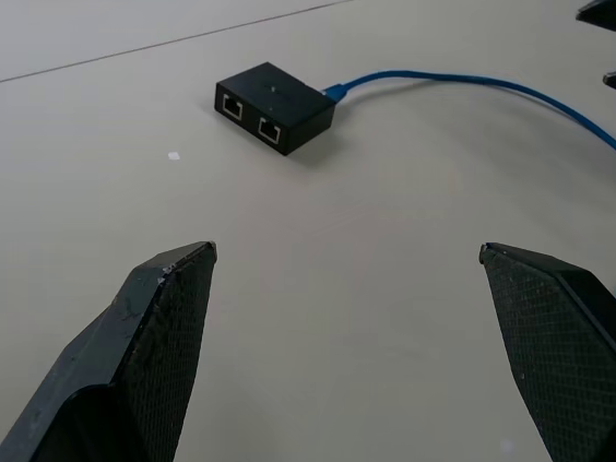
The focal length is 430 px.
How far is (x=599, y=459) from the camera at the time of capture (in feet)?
0.200

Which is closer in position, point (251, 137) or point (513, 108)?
point (251, 137)

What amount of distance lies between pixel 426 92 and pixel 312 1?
0.471 feet

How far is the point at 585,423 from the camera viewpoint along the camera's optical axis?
0.065 m

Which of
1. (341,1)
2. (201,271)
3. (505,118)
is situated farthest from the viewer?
(341,1)

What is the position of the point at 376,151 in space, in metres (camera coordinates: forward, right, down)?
(0.247, 0.039, -0.046)

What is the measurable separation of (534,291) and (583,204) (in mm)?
212

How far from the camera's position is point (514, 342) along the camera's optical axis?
3.42 inches

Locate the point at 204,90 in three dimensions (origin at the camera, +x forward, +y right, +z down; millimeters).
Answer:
(252, -61, -83)

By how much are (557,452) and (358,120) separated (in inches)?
8.64

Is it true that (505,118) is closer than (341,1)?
Yes

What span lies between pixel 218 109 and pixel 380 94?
11.1 centimetres

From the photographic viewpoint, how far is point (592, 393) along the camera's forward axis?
0.209 feet

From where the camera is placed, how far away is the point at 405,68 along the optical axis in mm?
316

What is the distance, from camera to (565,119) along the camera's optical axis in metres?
0.316

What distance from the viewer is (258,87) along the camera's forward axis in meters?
0.238

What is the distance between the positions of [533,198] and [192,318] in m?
0.224

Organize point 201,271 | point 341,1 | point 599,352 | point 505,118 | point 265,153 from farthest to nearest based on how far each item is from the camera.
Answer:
1. point 341,1
2. point 505,118
3. point 265,153
4. point 201,271
5. point 599,352

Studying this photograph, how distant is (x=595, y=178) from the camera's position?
273 millimetres

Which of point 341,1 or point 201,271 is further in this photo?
point 341,1

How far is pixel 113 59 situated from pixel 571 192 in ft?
0.933

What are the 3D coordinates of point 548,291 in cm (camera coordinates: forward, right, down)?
(7.4, 4.2, 1.0)

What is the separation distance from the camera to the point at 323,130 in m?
0.249
